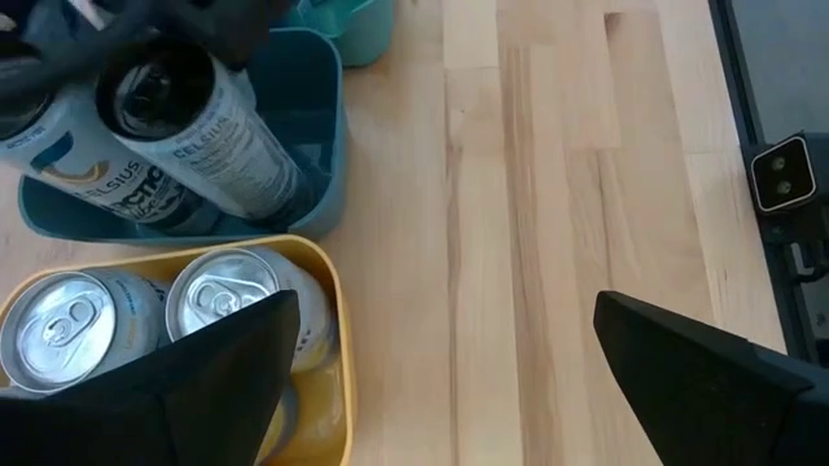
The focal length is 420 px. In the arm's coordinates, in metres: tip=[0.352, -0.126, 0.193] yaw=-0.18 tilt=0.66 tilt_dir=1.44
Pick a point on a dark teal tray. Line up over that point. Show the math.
Dark teal tray: at (294, 69)
Where the gripper would land: (444, 349)
Gap right in the image ~ -0.109 m
Gap up in the image ~ 0.198 m
Image right, in the arm's axes = (cos(yaw), sin(yaw)) = (cos(-0.18), sin(-0.18)) = (0.984, -0.179)
Image up, in the arm's axes = (-sin(yaw), cos(yaw)) = (0.179, 0.984)
Move = gap right * image right + gap up * image up = -0.109 * (0.984, -0.179) + 0.198 * (0.179, 0.984) = (-0.072, 0.214) m
Goal = tip + move = (0.352, -0.126) + (-0.072, 0.214) = (0.280, 0.088) m
Distance to move = sqrt((-0.072)**2 + 0.214**2) = 0.226 m
Lined up already (within 0.02 m)? 0.226 >= 0.02, so no
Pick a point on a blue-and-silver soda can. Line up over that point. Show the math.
Blue-and-silver soda can: at (176, 111)
Where the gripper would land: (444, 349)
Gap right in the image ~ -0.121 m
Gap up in the image ~ 0.094 m
Image right, in the arm's axes = (cos(yaw), sin(yaw)) = (cos(-0.18), sin(-0.18)) = (0.984, -0.179)
Image up, in the arm's axes = (-sin(yaw), cos(yaw)) = (0.179, 0.984)
Move = gap right * image right + gap up * image up = -0.121 * (0.984, -0.179) + 0.094 * (0.179, 0.984) = (-0.102, 0.114) m
Goal = tip + move = (0.352, -0.126) + (-0.102, 0.114) = (0.250, -0.012) m
Distance to move = sqrt((-0.102)**2 + 0.114**2) = 0.153 m
Lined up already (within 0.02 m)? 0.153 >= 0.02, so no
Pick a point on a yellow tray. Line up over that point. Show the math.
Yellow tray: at (159, 266)
Where the gripper would land: (444, 349)
Gap right in the image ~ -0.167 m
Gap up in the image ~ 0.042 m
Image right, in the arm's axes = (cos(yaw), sin(yaw)) = (cos(-0.18), sin(-0.18)) = (0.984, -0.179)
Image up, in the arm's axes = (-sin(yaw), cos(yaw)) = (0.179, 0.984)
Move = gap right * image right + gap up * image up = -0.167 * (0.984, -0.179) + 0.042 * (0.179, 0.984) = (-0.157, 0.071) m
Goal = tip + move = (0.352, -0.126) + (-0.157, 0.071) = (0.195, -0.055) m
Distance to move = sqrt((-0.157)**2 + 0.071**2) = 0.172 m
Lined up already (within 0.02 m)? 0.172 >= 0.02, so no
